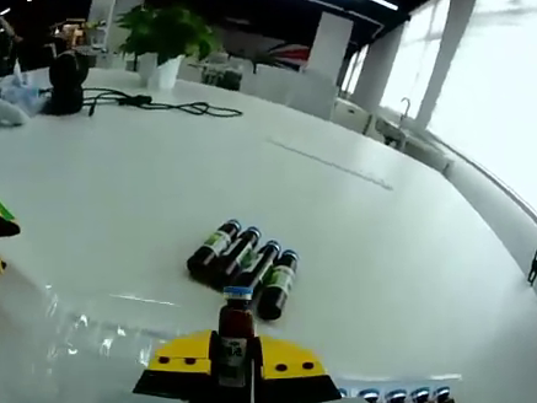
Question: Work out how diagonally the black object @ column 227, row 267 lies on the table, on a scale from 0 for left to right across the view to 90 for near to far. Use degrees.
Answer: approx. 66°

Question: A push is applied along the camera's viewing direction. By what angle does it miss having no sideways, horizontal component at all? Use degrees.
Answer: approx. 61°

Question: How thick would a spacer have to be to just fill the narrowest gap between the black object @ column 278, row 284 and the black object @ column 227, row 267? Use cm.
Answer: approx. 2 cm

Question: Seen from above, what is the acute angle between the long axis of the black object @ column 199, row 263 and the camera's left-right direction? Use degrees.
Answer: approx. 68°

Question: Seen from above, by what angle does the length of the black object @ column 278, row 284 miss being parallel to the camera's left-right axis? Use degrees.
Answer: approx. 72°

